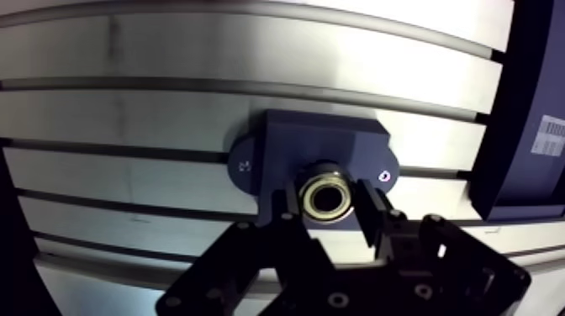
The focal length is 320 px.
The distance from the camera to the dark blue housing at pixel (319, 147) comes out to nineteen centimetres.
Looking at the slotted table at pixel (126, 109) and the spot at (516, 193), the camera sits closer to the slotted table at pixel (126, 109).
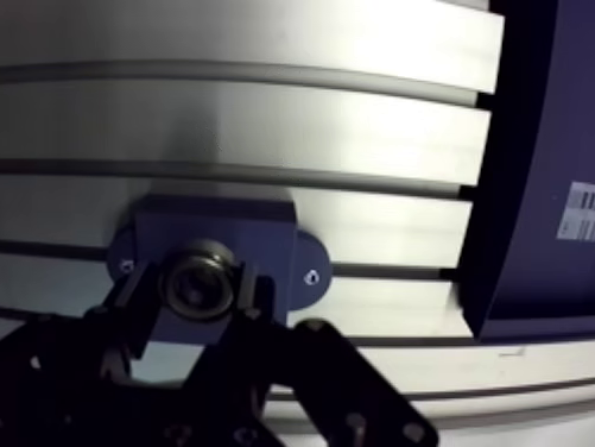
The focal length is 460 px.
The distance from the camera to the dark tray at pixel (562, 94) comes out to twenty centimetres.
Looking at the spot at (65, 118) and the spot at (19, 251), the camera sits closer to the spot at (65, 118).
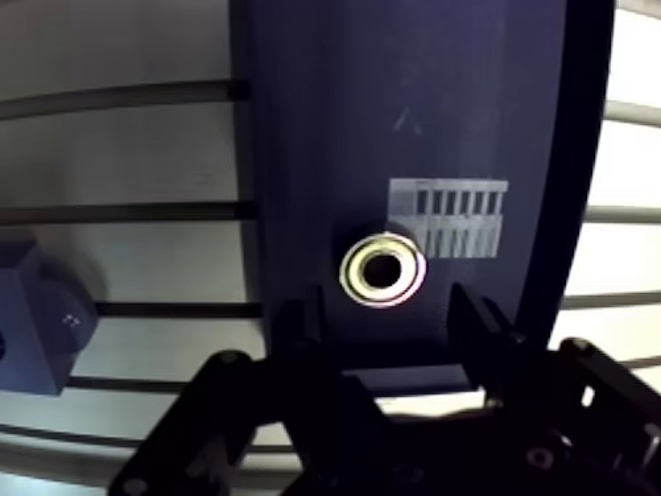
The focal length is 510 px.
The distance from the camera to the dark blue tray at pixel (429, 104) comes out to eighteen centimetres.
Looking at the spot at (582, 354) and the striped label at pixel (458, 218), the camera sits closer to the spot at (582, 354).
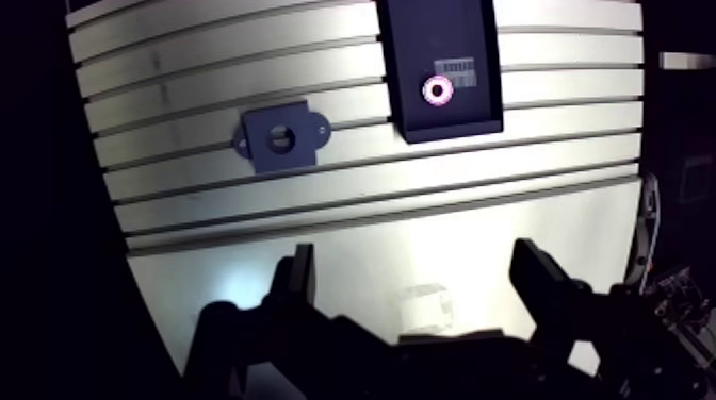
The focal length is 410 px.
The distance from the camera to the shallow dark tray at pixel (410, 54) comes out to forty-five centimetres.
